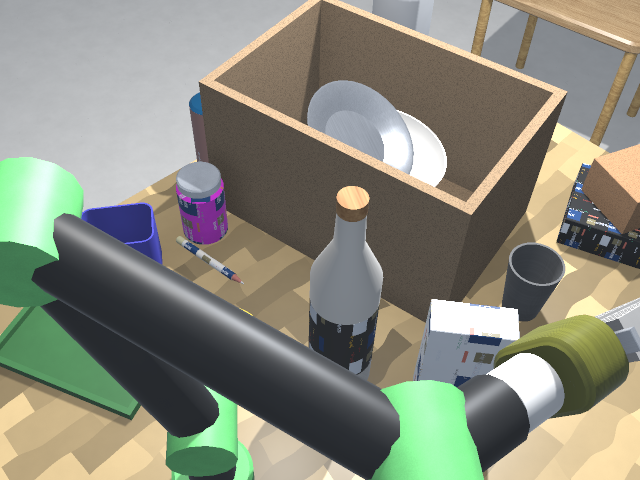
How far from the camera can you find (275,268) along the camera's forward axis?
99.3 cm

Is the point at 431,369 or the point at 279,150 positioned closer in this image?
the point at 431,369

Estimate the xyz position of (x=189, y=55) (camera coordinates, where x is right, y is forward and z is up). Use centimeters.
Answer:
(-42.4, 236.2, 60.0)

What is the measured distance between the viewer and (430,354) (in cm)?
77.3

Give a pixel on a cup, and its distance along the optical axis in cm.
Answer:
[535, 270], 93.9 cm

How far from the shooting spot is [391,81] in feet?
3.449

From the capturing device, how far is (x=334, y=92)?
98.3 centimetres

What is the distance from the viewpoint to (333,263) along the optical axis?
71.4cm

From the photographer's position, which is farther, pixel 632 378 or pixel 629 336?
pixel 632 378

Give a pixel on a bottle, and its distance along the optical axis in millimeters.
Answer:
(346, 289), 721 millimeters

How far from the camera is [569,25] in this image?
172.9cm

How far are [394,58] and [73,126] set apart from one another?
1378 mm

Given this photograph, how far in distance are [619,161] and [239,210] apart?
1.730 ft

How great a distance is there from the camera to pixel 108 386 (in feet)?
2.844

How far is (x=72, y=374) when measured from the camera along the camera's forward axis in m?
0.876

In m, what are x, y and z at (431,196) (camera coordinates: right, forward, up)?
(0.120, 0.784, 0.047)

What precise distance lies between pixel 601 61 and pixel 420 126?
5.381 feet

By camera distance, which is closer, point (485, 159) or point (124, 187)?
point (485, 159)

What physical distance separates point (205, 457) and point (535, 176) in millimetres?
596
